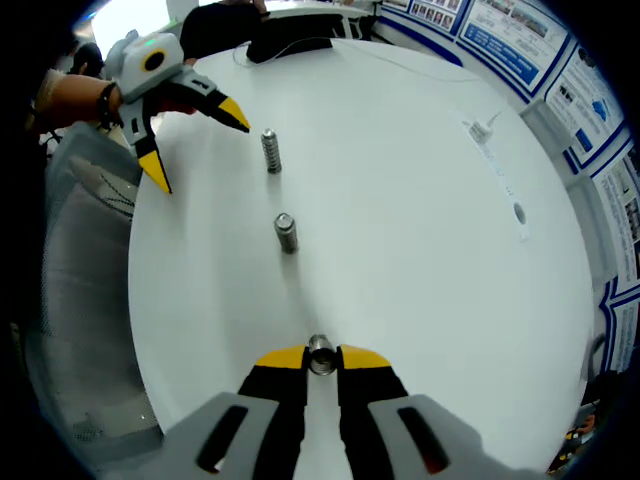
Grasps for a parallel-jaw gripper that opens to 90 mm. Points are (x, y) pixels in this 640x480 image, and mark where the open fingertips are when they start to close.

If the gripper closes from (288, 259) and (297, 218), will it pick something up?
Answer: Yes

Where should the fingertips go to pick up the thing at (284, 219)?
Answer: [[283, 270], [293, 207]]

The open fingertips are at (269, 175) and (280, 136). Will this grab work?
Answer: Yes

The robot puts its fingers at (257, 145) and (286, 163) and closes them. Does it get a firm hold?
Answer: Yes

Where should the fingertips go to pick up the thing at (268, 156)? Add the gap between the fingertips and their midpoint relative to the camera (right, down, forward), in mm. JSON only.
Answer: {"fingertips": [[262, 162], [279, 145]], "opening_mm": 29, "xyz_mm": [-54, -96, 198]}

